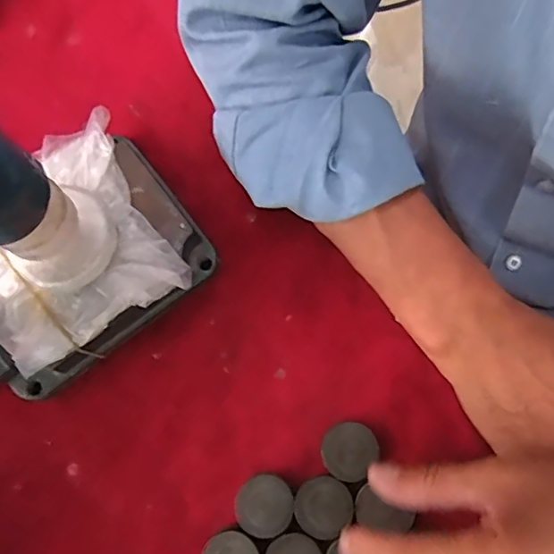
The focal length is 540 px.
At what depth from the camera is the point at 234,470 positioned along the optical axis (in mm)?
323

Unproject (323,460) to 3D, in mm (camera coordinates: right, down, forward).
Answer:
(27, 108, 319)

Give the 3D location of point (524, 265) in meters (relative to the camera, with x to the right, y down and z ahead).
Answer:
(0.183, -0.008, 0.401)

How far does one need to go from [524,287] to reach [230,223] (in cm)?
22.3

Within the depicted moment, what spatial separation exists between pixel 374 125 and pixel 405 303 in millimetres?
101

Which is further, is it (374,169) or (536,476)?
(374,169)

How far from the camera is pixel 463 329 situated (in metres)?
0.293

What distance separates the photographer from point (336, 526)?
299mm

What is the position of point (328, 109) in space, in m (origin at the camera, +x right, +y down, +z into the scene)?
(0.028, -0.092, 0.297)

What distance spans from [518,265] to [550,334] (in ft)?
0.405

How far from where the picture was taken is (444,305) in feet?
0.963

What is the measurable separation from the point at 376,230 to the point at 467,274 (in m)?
0.055

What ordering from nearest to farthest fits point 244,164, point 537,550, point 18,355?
point 537,550 → point 18,355 → point 244,164

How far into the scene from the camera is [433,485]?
0.260 metres

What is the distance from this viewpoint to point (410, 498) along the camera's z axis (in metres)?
0.262

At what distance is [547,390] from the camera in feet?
0.932

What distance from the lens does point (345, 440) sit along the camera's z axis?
0.314 meters

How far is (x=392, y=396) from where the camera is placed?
330 millimetres

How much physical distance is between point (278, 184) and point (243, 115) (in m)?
0.043

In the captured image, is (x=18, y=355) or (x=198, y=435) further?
(x=198, y=435)

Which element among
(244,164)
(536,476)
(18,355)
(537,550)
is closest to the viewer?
(537,550)

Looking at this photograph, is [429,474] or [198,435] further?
[198,435]

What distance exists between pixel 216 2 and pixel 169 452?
0.255 meters
